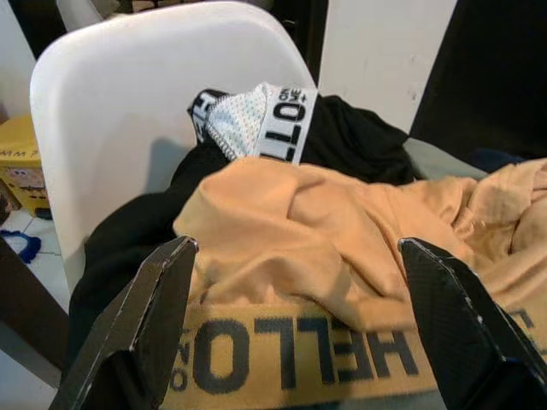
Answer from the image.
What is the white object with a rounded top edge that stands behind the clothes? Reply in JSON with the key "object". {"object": "chair"}
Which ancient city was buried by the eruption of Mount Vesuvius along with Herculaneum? Pompeii
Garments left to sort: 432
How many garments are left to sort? There are 432 garments left to sort.
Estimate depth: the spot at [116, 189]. 29.8 cm
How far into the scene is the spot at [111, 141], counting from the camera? 29.5 cm
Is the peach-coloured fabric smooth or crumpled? Crumpled
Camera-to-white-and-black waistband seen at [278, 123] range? 24.7 cm
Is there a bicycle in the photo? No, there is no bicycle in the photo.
